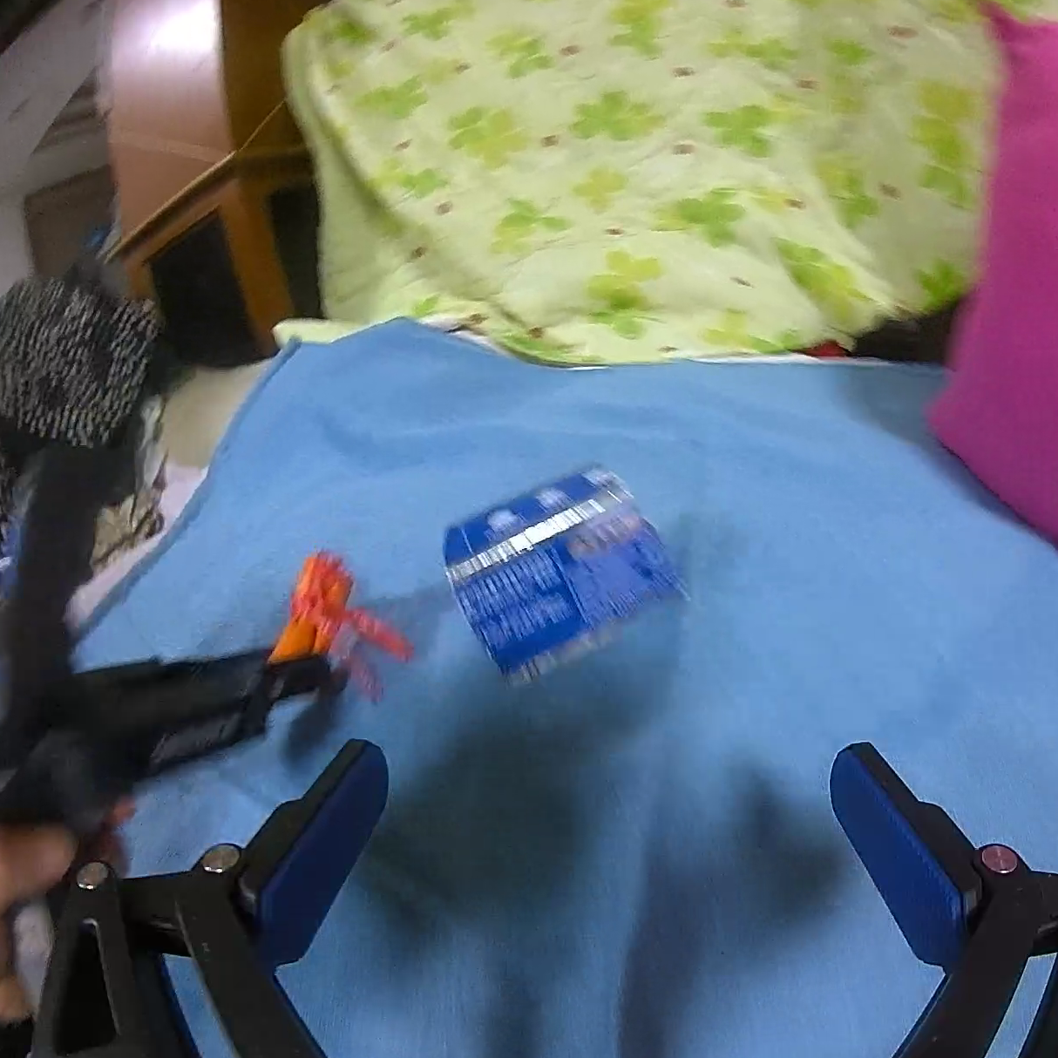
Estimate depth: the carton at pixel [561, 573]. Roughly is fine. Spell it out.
Twenty-two centimetres.
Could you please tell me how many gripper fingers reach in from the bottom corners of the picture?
Two
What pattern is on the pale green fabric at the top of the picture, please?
Green clover-like leaves with small brown marks
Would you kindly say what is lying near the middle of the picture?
A blue printed package with a barcode-like strip
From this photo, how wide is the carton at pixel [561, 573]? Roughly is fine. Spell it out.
Nine centimetres.
